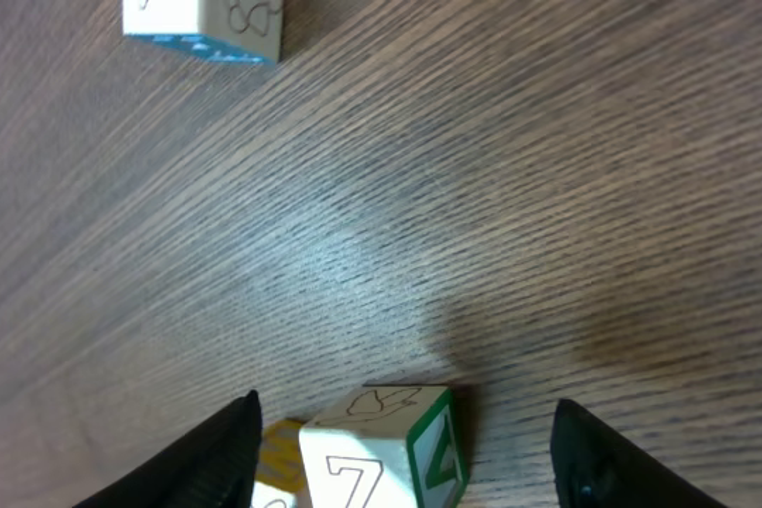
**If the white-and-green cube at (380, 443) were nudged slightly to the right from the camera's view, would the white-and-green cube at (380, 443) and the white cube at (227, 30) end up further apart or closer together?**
further apart

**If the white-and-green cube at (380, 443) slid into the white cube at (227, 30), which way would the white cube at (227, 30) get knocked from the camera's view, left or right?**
left

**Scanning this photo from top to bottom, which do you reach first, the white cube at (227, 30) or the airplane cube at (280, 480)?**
the white cube

